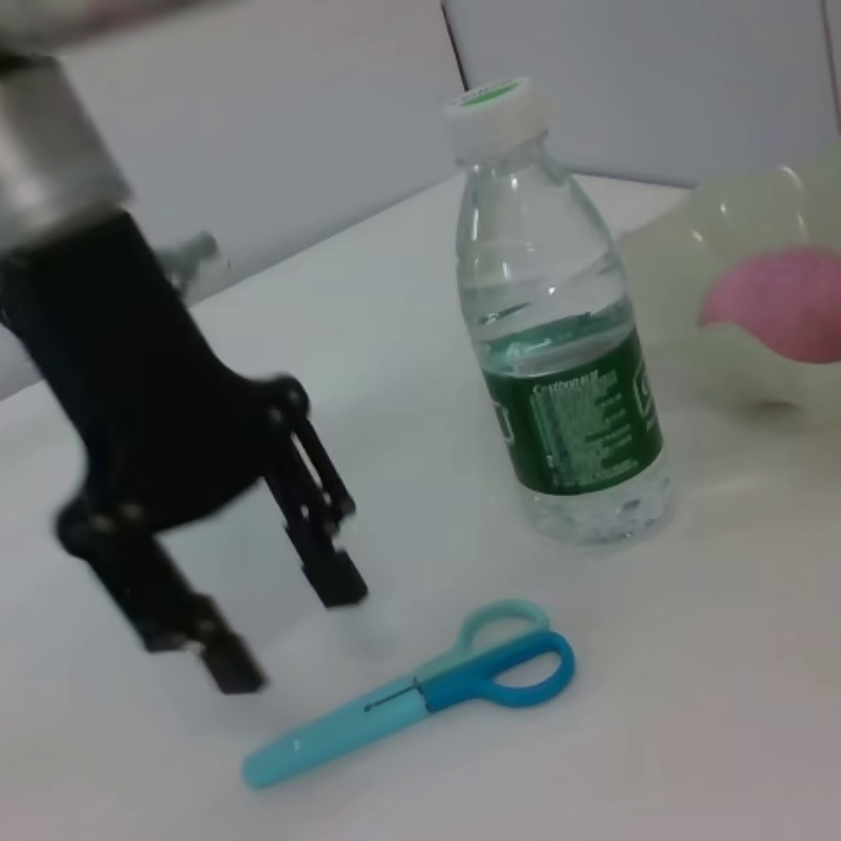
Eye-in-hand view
Q: width of the bottle @ <544, 284>?
A: 0.057 m
Q: Need the bottle @ <544, 284>'s length.
A: 0.180 m
Q: how far away is the blue scissors @ <461, 675> from the camera in this shot
A: 0.376 m
